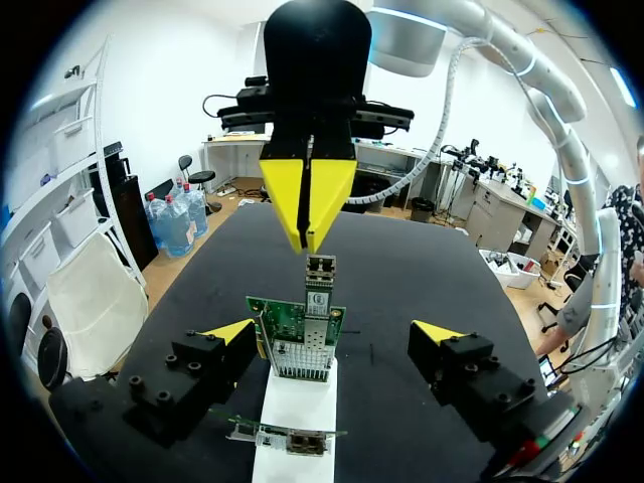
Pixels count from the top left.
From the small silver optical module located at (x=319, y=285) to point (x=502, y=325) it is 39.2 cm.
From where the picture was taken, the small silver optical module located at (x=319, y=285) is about 12.6 cm away.
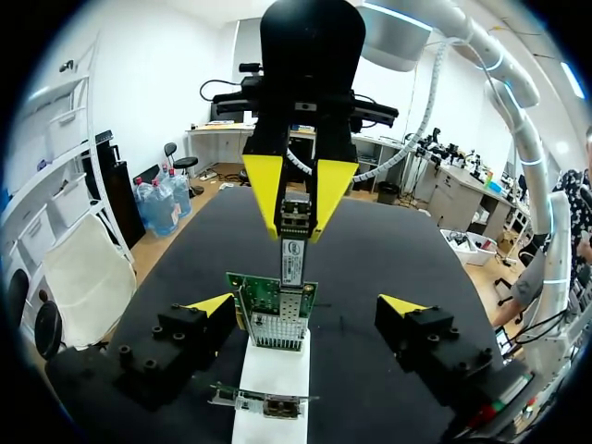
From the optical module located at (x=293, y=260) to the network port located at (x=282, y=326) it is 8.5 cm.
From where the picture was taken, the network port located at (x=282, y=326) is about 16.1 cm away.
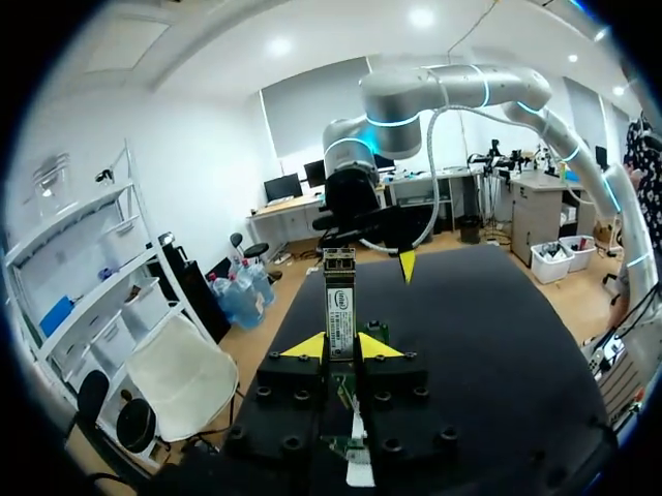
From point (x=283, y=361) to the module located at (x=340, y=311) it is 3.8 cm.
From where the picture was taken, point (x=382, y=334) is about 26.9 cm away.
